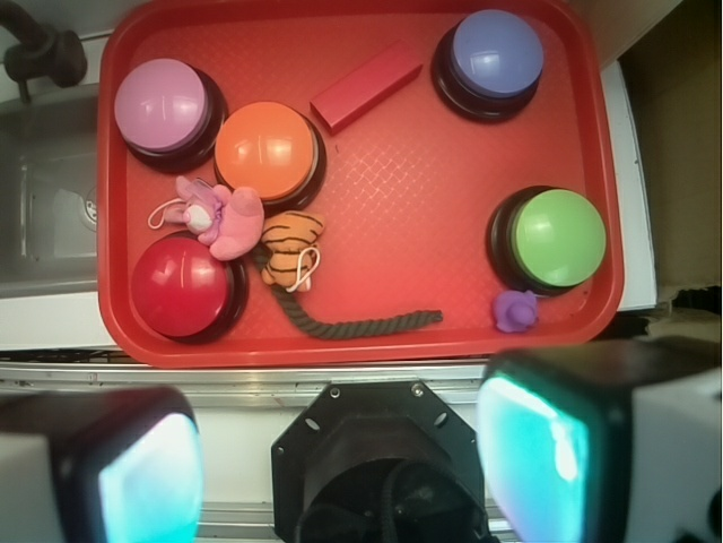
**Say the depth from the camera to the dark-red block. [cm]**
In this image, the depth of the dark-red block is roughly 29.9 cm.

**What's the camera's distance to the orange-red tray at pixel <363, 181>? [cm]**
The distance between the lens and the orange-red tray at pixel <363, 181> is 30.6 cm.

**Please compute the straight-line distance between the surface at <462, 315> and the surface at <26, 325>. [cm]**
As the crow flies, the surface at <462, 315> to the surface at <26, 325> is 36.8 cm.

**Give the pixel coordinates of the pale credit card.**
I can't spot any pale credit card.

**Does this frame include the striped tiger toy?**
yes

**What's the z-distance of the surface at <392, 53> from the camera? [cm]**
The range from the camera to the surface at <392, 53> is 30.2 cm.

